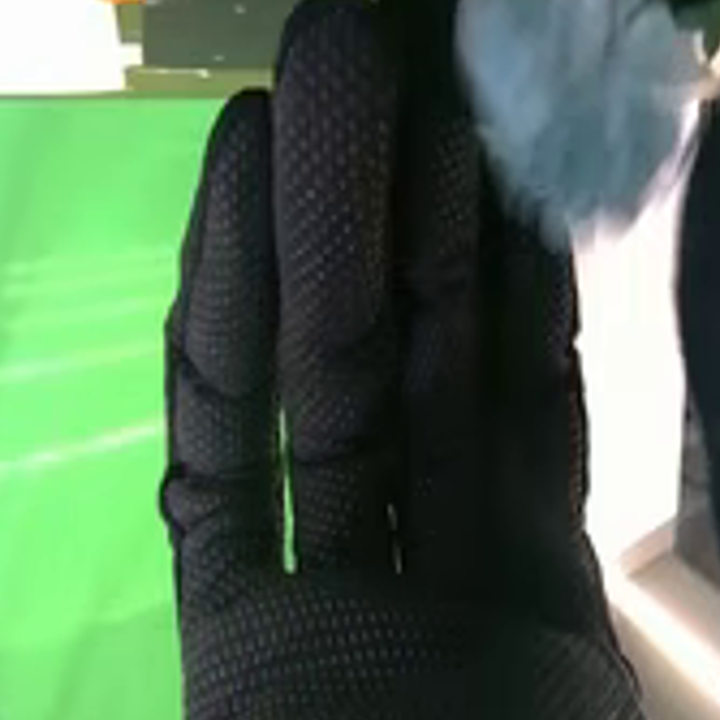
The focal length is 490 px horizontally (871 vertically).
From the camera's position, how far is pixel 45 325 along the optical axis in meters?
1.00

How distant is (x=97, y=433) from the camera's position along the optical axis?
103.7cm

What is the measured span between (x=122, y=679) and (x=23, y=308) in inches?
18.59

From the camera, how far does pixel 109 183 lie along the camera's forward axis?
101.2cm

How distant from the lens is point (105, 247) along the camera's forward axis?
40.15 inches

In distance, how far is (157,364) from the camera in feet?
3.49

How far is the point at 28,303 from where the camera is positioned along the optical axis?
993mm

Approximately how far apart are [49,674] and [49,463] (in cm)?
24.1

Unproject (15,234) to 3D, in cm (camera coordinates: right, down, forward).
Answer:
(-65.9, -13.7, 98.3)

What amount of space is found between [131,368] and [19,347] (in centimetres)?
19.5

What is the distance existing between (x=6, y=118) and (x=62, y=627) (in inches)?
22.45

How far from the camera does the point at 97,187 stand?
39.66 inches

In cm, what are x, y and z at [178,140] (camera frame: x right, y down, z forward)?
(-37.7, -26.1, 104.4)

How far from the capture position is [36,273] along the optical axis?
3.260 ft
